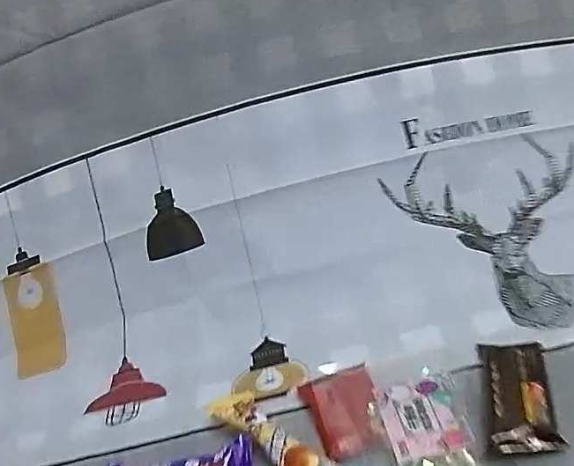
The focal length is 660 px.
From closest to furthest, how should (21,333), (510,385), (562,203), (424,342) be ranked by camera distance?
1. (510,385)
2. (424,342)
3. (562,203)
4. (21,333)

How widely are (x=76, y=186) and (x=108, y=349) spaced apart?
0.161 metres

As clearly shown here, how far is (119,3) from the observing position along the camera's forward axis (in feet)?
2.009

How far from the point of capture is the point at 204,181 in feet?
2.014

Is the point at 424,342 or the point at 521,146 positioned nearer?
the point at 424,342

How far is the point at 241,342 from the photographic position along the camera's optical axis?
57.0 centimetres

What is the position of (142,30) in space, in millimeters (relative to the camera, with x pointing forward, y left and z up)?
(614, 143, 200)

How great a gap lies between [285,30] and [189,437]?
0.374m

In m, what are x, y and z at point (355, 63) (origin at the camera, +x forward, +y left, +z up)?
(0.608, -0.060, 0.161)

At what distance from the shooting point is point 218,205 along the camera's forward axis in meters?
0.610

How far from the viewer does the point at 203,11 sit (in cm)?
61.0

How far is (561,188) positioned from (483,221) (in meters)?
0.081

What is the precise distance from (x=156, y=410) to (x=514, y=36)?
475 mm

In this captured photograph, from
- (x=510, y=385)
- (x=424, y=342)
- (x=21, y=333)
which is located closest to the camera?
(x=510, y=385)

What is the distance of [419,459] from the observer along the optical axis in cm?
39.9

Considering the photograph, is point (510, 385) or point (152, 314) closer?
point (510, 385)

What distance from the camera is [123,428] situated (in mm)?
522

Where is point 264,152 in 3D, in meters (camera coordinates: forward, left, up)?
(0.610, 0.021, 0.075)

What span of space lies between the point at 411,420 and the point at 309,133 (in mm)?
292

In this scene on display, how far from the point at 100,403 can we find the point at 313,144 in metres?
0.299

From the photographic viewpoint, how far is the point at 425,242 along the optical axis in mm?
577

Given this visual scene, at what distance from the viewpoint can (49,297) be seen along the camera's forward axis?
0.627 meters

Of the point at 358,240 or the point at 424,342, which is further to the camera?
the point at 358,240
